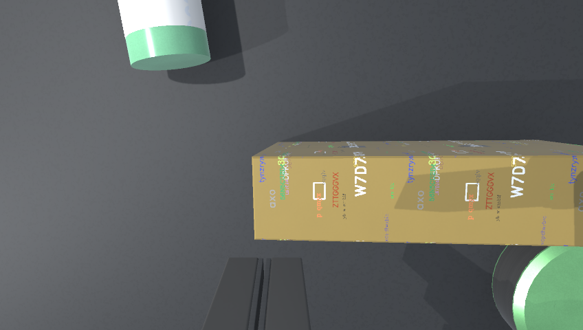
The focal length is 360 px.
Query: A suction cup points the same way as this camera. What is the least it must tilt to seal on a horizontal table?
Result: About 10°
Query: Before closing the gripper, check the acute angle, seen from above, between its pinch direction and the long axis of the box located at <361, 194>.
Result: About 1°
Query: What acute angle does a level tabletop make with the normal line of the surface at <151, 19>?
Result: About 84°
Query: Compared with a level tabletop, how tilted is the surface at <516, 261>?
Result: About 90°
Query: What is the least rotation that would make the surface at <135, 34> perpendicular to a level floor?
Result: About 67°
